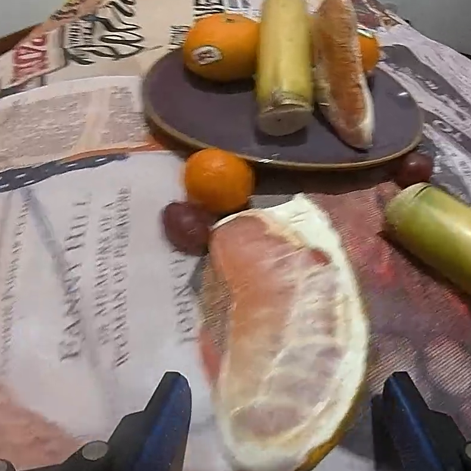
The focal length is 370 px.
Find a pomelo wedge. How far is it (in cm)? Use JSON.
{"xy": [288, 386], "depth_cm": 11.4}
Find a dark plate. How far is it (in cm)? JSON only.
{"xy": [205, 114], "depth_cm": 21.0}
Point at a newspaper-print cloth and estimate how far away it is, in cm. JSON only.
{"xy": [13, 302], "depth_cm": 12.3}
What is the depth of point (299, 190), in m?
0.19
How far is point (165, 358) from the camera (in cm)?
12.7
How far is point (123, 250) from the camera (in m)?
0.15
